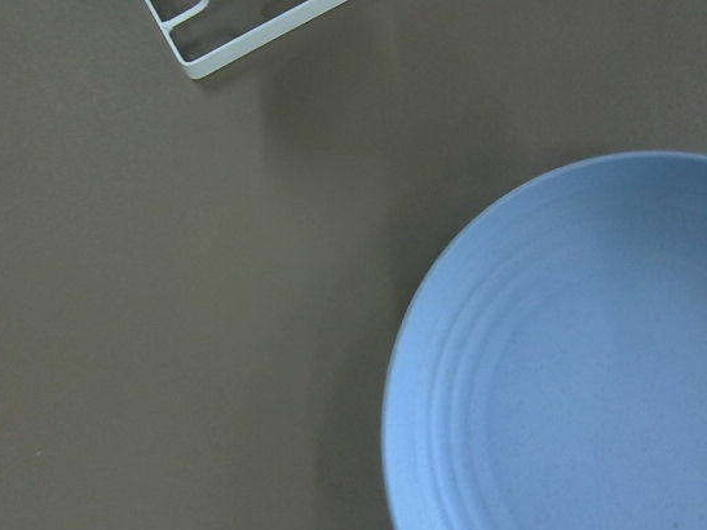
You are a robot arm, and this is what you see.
[request] Pixel (264, 475) closer than 59 centimeters to the lens?
[1] No [2] Yes
[reply] [2]
[request] Guess how far pixel (429, 528) is from the lens.
[1] 15 centimeters [2] 24 centimeters
[reply] [2]
[request] I want to know how far pixel (264, 475) is from pixel (213, 456).
[1] 4 centimeters [2] 7 centimeters [3] 2 centimeters [4] 13 centimeters
[reply] [3]
[request] Is pixel (190, 447) nearer the camera than pixel (44, 5), or is it the reverse?
[1] pixel (190, 447) [2] pixel (44, 5)
[reply] [1]
[request] How far off is pixel (146, 350) from pixel (42, 3)?
[1] 29 centimeters [2] 19 centimeters
[reply] [2]
[request] From the camera, how far is pixel (213, 456)?
[1] 26 centimeters [2] 5 centimeters [3] 2 centimeters [4] 12 centimeters
[reply] [1]
[request] Is the camera more than 10 centimeters away from pixel (146, 350)?
[1] No [2] Yes
[reply] [2]
[request] Quick one: depth of pixel (42, 3)?
[1] 7 centimeters [2] 30 centimeters [3] 14 centimeters [4] 3 centimeters
[reply] [2]
